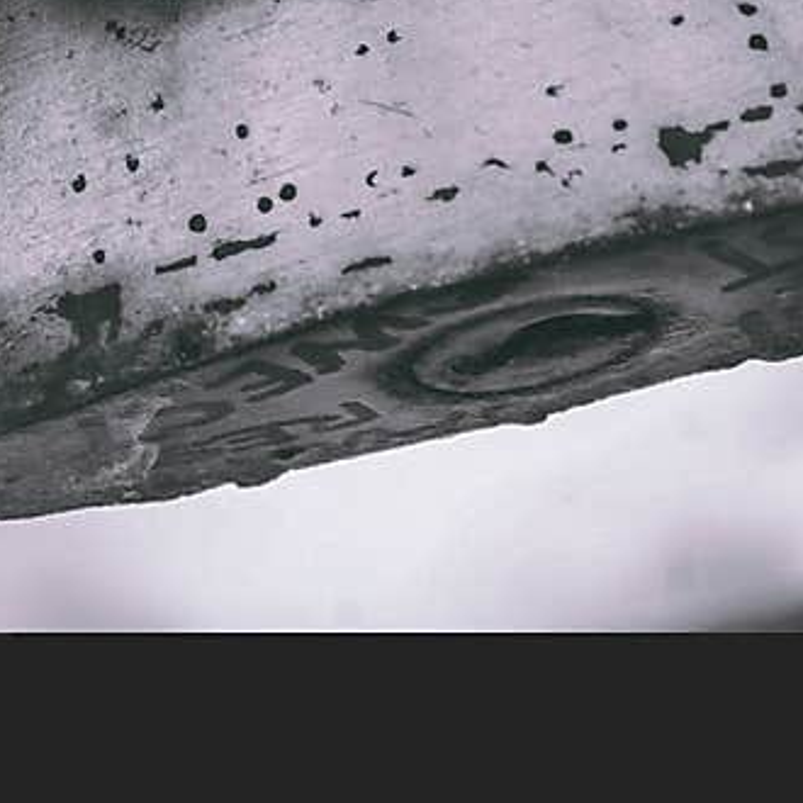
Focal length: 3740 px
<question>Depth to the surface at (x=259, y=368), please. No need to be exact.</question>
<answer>18 cm</answer>
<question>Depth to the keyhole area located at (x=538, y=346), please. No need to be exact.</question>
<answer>19 cm</answer>
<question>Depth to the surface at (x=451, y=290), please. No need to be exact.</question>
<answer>17 cm</answer>
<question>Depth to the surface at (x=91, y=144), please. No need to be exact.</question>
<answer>18 cm</answer>
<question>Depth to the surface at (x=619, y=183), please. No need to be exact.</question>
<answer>17 cm</answer>
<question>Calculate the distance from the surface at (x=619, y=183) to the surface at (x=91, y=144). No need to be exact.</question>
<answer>3 cm</answer>
